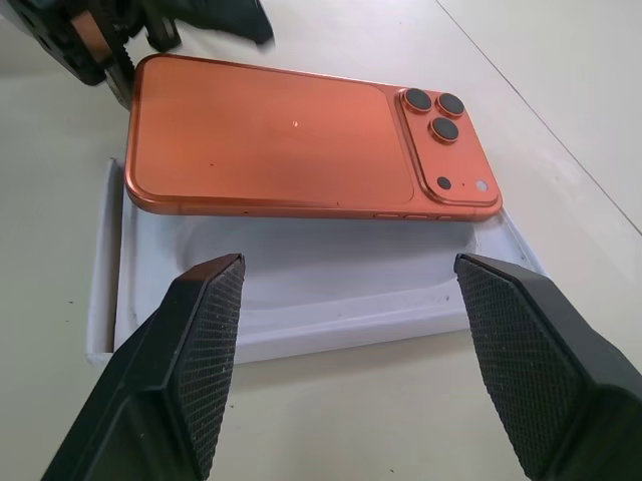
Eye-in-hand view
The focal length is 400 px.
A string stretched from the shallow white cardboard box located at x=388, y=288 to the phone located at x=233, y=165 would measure 8.6cm.
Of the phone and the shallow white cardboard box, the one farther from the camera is the shallow white cardboard box.
